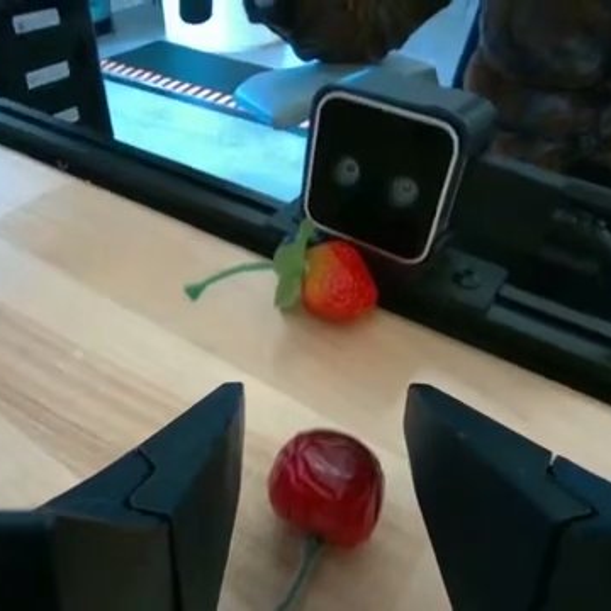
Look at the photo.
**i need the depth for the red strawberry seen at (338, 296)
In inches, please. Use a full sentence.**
From where the picture was taken, the red strawberry seen at (338, 296) is about 6.1 in away.

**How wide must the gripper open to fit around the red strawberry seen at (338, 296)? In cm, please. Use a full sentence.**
The real width of the red strawberry seen at (338, 296) is roughly 2.0 cm.

